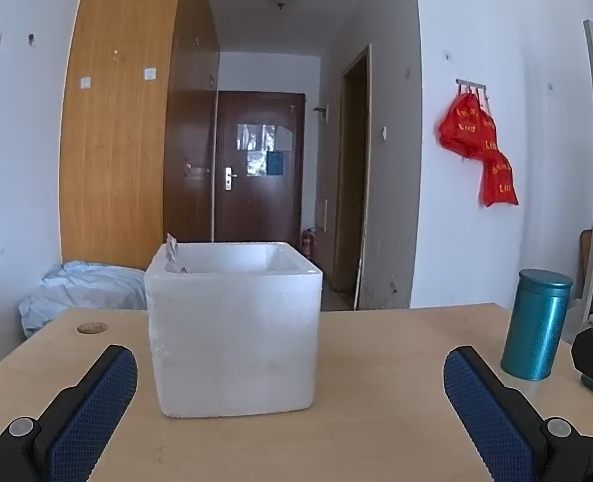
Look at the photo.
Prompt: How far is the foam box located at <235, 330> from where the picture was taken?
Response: 33.7 centimetres

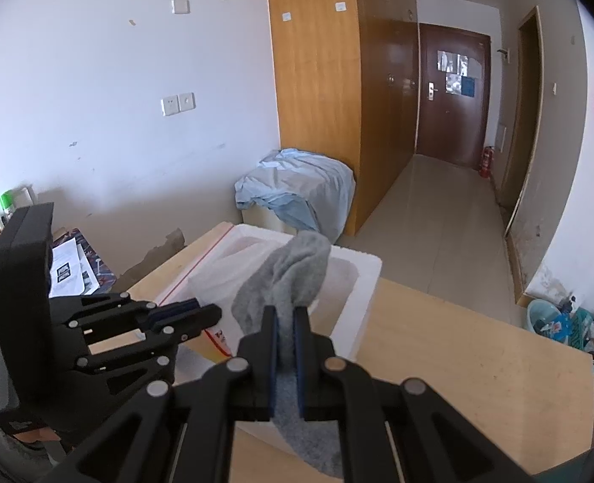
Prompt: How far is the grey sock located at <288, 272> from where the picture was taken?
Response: 12.3 centimetres

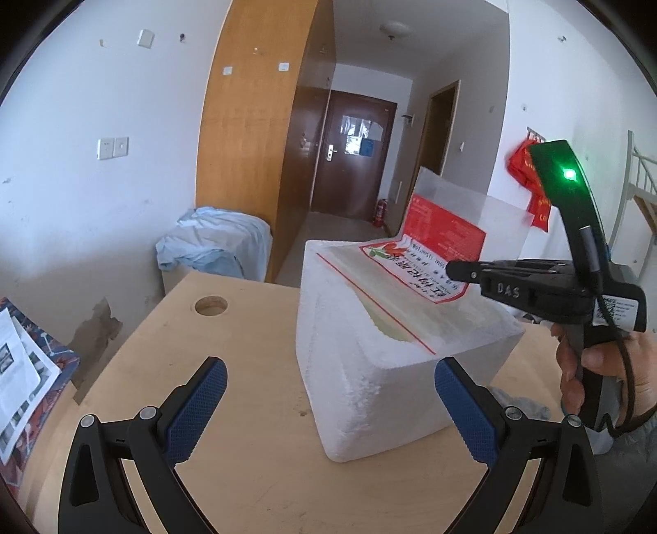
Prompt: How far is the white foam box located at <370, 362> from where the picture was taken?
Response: 13.2 centimetres

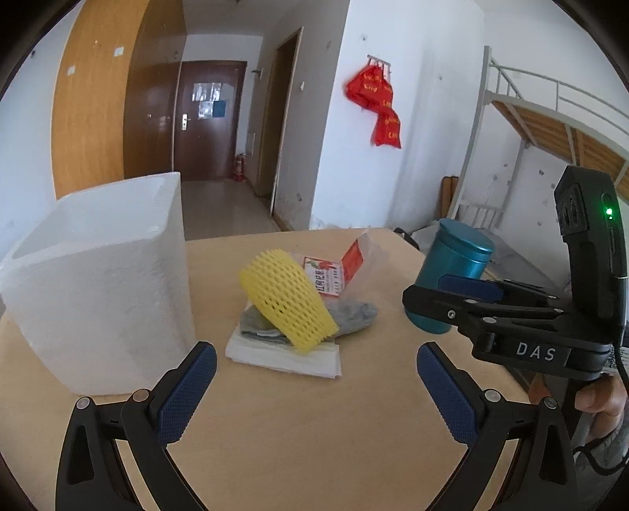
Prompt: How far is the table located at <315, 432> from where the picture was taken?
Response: 17.8 centimetres

